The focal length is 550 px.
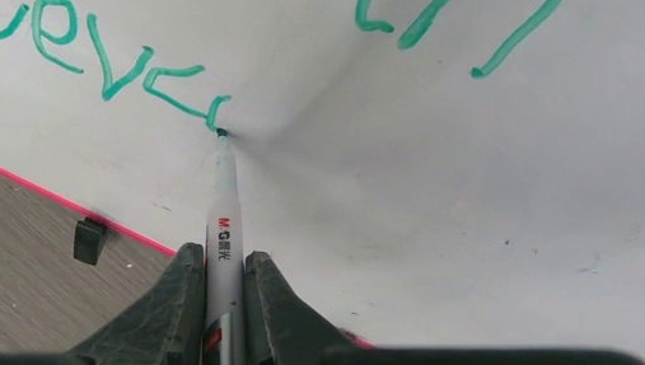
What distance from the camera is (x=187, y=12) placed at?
0.147 metres

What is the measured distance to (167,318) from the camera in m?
0.091

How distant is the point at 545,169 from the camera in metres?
0.155

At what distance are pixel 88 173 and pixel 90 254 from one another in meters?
0.056

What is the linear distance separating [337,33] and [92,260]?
0.200m

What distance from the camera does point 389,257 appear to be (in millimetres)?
214

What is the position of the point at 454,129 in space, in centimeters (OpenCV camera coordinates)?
(3.4, -1.4, 15.3)

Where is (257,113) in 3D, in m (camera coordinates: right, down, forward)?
(-0.021, -0.021, 0.172)

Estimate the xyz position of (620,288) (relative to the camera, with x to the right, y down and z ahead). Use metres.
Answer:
(0.091, 0.033, 0.186)

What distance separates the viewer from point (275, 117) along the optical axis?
17.1 centimetres

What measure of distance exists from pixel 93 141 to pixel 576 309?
19.0 centimetres

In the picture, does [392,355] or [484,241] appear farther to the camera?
[484,241]

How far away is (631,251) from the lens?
17.1 centimetres

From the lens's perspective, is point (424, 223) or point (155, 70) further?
point (424, 223)

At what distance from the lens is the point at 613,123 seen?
0.138 meters

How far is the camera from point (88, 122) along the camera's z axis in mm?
204

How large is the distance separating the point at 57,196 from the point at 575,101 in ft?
0.777

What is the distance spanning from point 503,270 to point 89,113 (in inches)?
6.27

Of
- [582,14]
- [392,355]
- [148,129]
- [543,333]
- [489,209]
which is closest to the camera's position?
[392,355]

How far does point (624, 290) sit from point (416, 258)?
2.50 inches

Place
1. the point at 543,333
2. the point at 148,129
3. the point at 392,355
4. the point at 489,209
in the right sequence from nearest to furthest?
1. the point at 392,355
2. the point at 489,209
3. the point at 148,129
4. the point at 543,333

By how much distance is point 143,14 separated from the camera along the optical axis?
0.500 ft

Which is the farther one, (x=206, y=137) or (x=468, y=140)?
(x=206, y=137)
